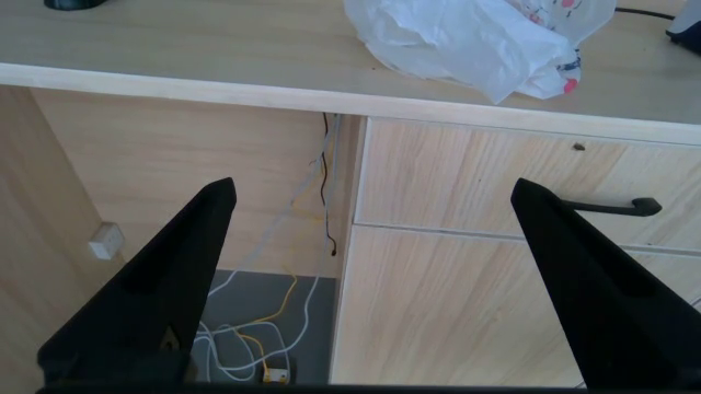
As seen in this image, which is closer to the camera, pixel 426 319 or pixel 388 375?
pixel 426 319

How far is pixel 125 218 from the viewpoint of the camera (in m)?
1.10

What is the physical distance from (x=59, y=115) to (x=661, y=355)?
112.3cm

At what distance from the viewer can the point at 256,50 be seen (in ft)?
1.10

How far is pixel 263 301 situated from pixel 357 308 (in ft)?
2.54

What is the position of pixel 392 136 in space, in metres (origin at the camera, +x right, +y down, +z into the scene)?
(0.035, -0.054, 0.306)

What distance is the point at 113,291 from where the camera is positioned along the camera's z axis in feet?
0.25

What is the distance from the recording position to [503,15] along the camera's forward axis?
0.22 m

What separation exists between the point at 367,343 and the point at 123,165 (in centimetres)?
80.9

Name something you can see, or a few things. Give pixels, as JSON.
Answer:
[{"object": "drawers", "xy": [526, 252]}]

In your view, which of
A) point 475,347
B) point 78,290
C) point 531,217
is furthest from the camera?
point 78,290

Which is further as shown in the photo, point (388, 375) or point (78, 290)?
point (78, 290)

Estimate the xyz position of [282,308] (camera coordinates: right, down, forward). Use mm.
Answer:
(-225, 349, 1179)

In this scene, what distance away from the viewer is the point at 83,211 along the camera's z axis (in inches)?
39.90

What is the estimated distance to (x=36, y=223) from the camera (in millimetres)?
877

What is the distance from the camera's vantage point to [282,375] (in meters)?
1.05

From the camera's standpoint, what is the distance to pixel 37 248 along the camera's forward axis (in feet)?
2.92

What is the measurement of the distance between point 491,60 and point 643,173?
20.2 centimetres
